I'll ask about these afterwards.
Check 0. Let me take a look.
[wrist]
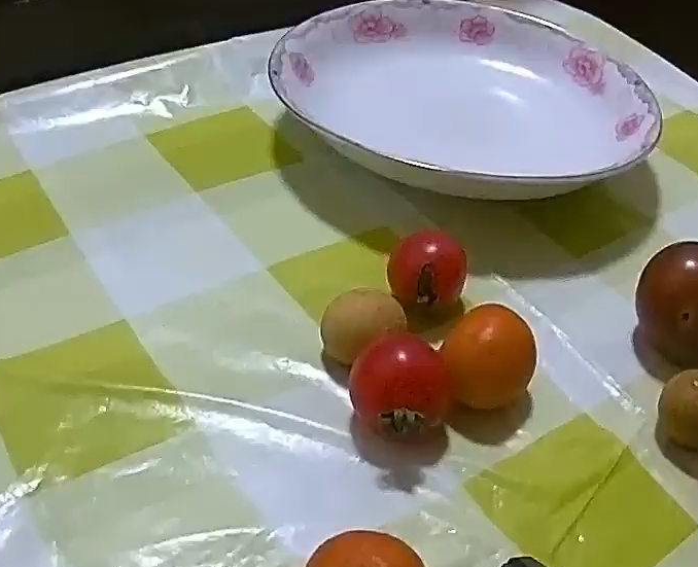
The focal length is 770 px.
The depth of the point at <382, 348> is 22 centimetres.
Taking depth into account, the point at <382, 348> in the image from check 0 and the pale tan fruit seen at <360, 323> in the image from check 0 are 2 centimetres apart.
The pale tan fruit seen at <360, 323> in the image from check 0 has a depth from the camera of 24 centimetres.
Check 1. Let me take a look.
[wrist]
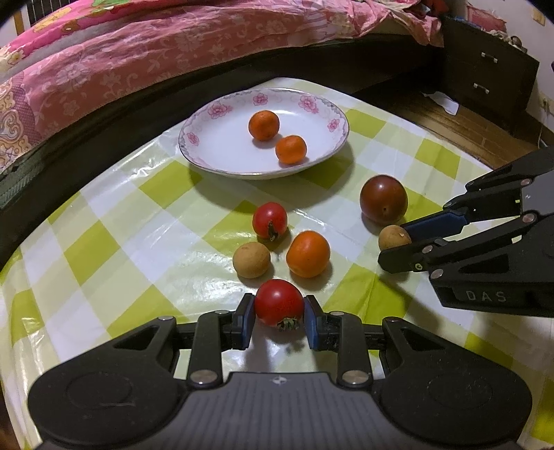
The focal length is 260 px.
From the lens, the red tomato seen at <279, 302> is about 14 centimetres away.
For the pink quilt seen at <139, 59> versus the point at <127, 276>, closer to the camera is the point at <127, 276>.
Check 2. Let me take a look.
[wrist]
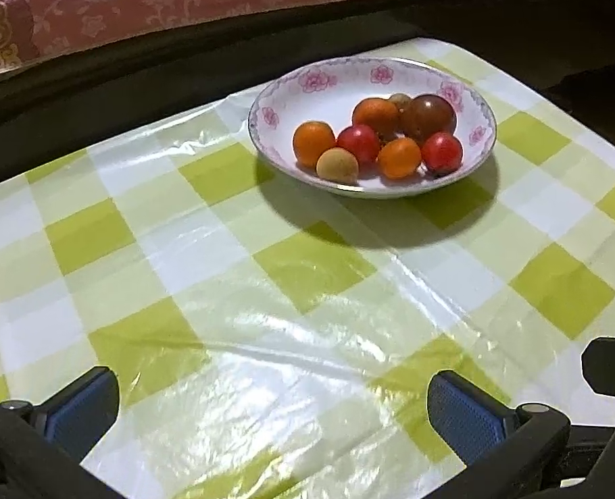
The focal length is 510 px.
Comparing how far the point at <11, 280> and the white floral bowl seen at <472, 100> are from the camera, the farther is the white floral bowl seen at <472, 100>.
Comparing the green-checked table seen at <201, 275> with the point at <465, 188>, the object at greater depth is the point at <465, 188>.
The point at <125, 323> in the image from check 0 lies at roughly 25 centimetres from the camera.
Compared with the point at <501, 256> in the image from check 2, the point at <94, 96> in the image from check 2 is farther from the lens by 8 centimetres.
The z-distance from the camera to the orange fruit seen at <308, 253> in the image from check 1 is 17 centimetres.
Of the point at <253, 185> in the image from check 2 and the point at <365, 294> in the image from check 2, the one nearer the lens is the point at <365, 294> in the image from check 2.
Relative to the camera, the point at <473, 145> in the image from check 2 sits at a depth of 35 centimetres.
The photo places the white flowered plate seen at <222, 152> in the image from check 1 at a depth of 26 centimetres.
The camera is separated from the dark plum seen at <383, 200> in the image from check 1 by 19 centimetres.
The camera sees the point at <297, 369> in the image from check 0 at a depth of 24 centimetres.
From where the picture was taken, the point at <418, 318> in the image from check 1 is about 16 centimetres away.
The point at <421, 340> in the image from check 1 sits 8 centimetres from the camera.
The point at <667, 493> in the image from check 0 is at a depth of 22 centimetres.
